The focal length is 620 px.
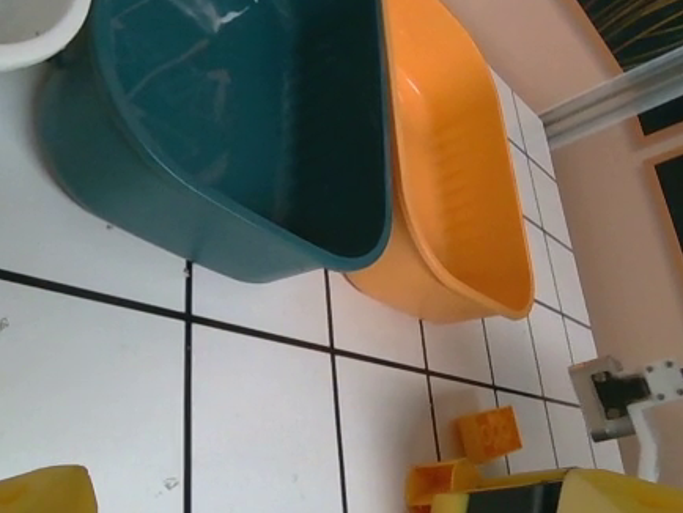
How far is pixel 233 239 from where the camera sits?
245 millimetres

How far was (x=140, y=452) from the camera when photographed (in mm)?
234

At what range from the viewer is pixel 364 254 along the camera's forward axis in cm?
28.4

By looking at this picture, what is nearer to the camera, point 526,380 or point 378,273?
point 378,273

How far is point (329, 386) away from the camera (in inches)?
13.20

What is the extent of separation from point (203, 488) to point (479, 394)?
0.27 metres

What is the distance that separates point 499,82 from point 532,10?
91mm

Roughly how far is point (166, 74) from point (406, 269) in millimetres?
162

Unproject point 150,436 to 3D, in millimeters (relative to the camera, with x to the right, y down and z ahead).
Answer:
(-75, 71, 239)

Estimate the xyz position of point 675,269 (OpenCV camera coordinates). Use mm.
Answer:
(403, 16, 762)

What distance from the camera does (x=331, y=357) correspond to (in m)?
0.34

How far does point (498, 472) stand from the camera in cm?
45.2

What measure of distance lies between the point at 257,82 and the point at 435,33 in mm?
188

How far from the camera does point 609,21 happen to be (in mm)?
728

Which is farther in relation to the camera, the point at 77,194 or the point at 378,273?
the point at 378,273

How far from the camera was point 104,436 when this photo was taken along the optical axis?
225 millimetres

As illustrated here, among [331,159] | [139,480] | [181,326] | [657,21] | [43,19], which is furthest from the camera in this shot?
[657,21]

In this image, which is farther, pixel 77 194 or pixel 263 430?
pixel 263 430

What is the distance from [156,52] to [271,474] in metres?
0.21

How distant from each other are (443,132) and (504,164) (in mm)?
66

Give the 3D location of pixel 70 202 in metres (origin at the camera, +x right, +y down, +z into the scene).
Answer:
(-0.108, -0.022, 0.244)

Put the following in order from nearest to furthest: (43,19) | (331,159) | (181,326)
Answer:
(43,19)
(181,326)
(331,159)

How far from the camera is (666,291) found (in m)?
0.76
